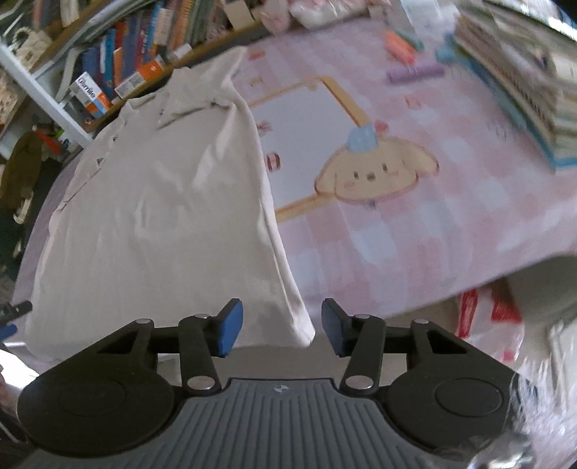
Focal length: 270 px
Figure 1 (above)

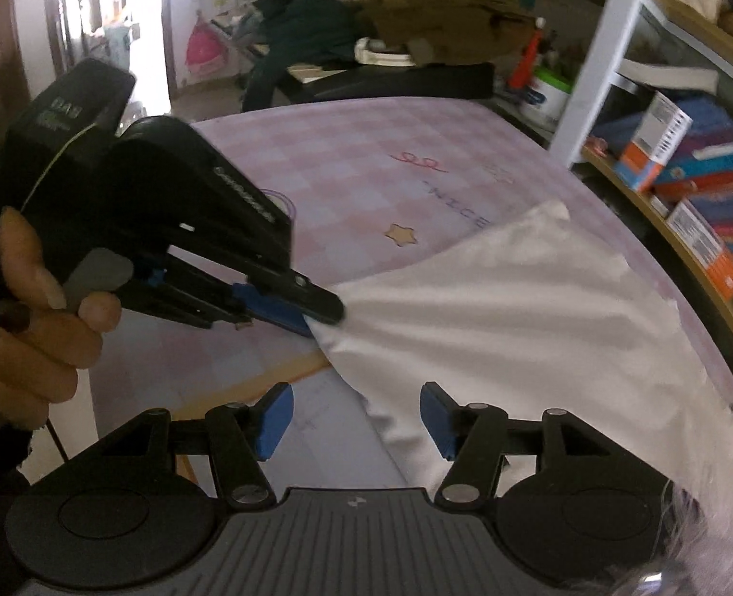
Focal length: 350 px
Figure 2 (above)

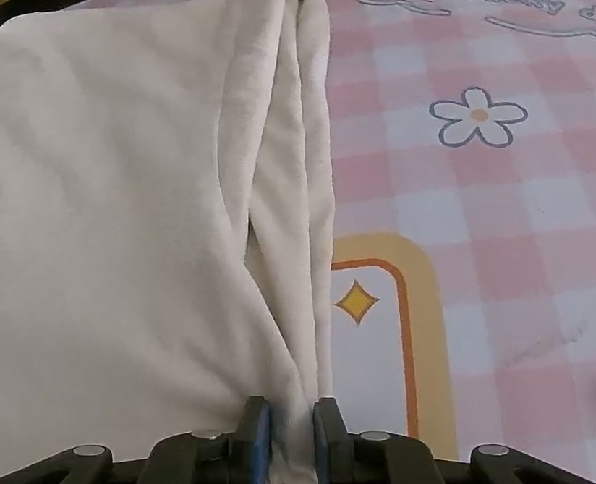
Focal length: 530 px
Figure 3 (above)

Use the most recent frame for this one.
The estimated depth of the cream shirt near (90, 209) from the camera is 21.9 centimeters.
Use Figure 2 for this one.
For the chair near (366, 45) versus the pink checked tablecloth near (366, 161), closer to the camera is the pink checked tablecloth.
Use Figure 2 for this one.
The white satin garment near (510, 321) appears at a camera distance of 25.0 centimeters.
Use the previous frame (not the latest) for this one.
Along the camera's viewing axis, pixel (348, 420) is 19.0 centimeters out.
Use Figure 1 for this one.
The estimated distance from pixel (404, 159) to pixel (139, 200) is 30.5 centimeters.
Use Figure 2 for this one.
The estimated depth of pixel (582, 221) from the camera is 36.1 centimeters.
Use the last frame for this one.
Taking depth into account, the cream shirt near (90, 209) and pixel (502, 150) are 17.6 centimeters apart.
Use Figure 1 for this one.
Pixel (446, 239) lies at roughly 15.6 centimeters from the camera.
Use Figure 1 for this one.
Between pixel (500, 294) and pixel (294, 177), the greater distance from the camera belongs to pixel (500, 294).
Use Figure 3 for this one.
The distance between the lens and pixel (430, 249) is 19.7 centimeters.
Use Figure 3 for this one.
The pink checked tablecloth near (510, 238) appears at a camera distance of 19.2 centimeters.
